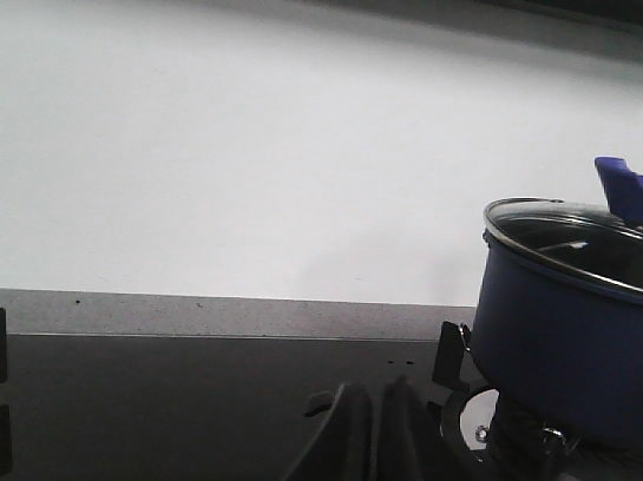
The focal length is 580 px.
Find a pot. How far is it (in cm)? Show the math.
Location: (615, 327)
Opposite edges: (606, 444), (628, 168)
Span in the image = √((628 - 606)² + (444 - 168)²) = 277 px
True span ≈ 14.4 cm
Distance = focal length × true span / span in the image = 580 × 14.4 / 277 = 30.2 cm
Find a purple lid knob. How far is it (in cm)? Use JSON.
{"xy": [641, 199], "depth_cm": 31.2}
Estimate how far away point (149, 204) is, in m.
0.518
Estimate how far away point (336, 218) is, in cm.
57.0
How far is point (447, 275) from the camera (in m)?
0.625
